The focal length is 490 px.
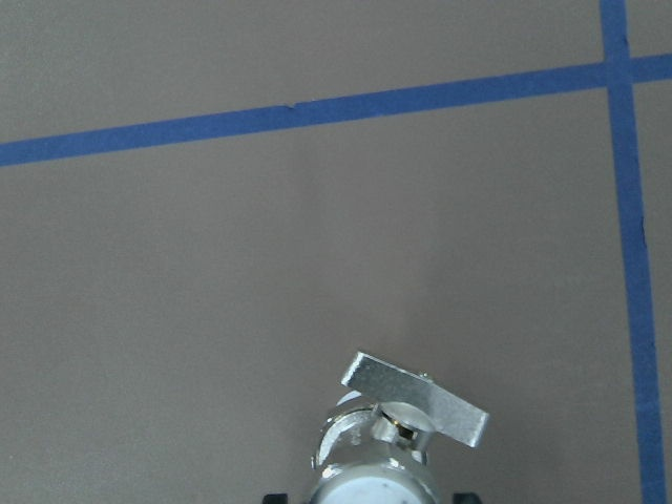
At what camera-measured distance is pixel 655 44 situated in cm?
19.6

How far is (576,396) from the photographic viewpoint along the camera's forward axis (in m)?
0.207

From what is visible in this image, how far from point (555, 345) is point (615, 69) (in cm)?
11.6

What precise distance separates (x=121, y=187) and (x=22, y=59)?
0.071m

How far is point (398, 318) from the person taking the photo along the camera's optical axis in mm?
210

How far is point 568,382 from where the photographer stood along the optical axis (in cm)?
20.7

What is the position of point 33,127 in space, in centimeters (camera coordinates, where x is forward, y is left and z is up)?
(21.4, 13.4, 5.6)

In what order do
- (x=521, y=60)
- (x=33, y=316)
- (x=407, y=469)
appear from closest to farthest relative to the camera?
1. (x=407, y=469)
2. (x=521, y=60)
3. (x=33, y=316)

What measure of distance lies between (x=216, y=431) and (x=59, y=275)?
9.9 cm

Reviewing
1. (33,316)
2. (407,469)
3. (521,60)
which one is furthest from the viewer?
(33,316)

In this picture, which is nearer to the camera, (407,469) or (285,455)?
(407,469)

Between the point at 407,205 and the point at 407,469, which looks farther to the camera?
the point at 407,205

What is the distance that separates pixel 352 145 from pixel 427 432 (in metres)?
0.117

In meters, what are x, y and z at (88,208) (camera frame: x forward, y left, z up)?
(0.215, 0.109, 0.020)

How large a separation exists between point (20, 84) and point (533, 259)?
23.5 centimetres

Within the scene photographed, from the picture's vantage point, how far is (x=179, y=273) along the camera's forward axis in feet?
0.703

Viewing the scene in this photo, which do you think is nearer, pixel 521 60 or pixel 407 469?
pixel 407 469

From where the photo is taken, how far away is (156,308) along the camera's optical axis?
0.709 feet

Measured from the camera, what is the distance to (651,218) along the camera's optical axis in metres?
0.201

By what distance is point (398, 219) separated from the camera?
0.679 ft

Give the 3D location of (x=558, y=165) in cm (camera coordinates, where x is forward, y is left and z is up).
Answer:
(20.2, -9.2, 3.7)

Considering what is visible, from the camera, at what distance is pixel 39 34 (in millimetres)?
212

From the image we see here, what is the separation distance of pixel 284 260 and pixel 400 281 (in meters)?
0.051
